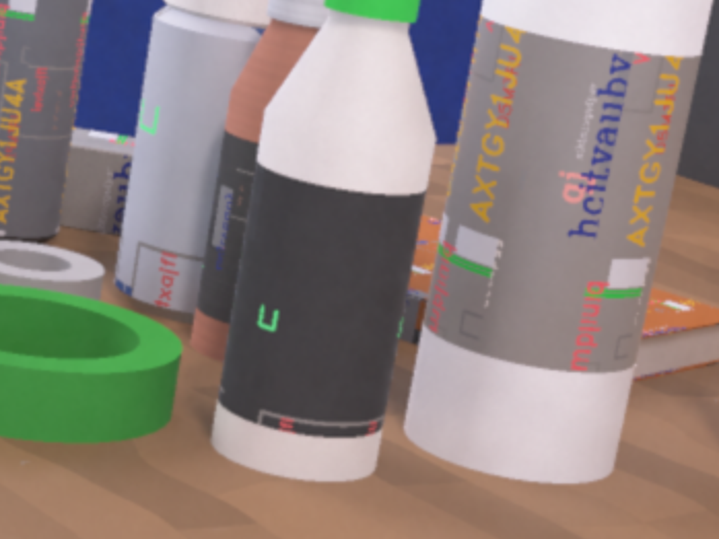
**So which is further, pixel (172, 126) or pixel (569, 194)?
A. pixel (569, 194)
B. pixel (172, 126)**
B

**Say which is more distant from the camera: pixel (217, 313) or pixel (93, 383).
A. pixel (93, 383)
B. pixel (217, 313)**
B

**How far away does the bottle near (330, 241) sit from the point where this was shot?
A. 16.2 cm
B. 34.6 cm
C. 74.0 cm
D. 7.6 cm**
C

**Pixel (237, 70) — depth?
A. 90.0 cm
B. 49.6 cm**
A

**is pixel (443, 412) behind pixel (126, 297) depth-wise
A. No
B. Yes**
A

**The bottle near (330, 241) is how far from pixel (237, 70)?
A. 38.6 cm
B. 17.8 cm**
B

